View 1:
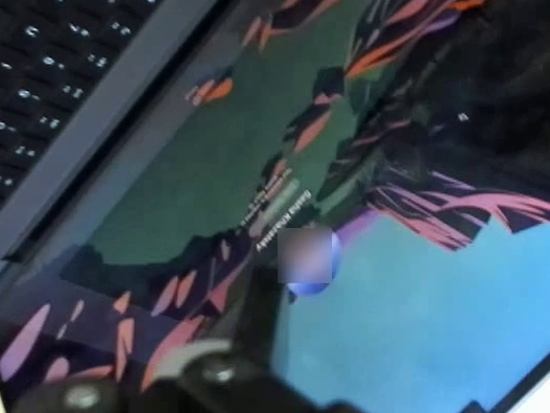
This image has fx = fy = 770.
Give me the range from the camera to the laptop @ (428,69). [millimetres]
About 291 mm
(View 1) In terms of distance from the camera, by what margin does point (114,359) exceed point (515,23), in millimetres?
About 84 mm
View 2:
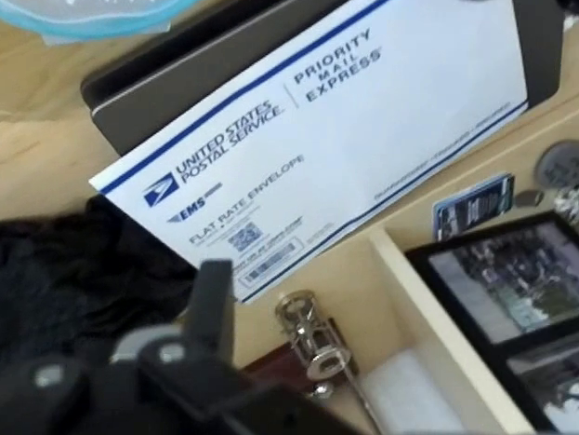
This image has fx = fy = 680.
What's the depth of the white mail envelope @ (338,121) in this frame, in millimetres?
About 507 mm
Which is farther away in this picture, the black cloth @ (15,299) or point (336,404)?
Point (336,404)
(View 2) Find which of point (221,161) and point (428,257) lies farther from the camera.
Point (428,257)
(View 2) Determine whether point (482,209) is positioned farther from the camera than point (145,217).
Yep
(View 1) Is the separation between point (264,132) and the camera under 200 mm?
Nope
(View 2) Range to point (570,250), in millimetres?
About 720 mm
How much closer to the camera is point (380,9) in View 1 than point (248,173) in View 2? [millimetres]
189 mm
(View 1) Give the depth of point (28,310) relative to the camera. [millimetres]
About 406 mm
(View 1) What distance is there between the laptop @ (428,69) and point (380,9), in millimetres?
About 40 mm
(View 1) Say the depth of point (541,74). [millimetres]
About 260 mm
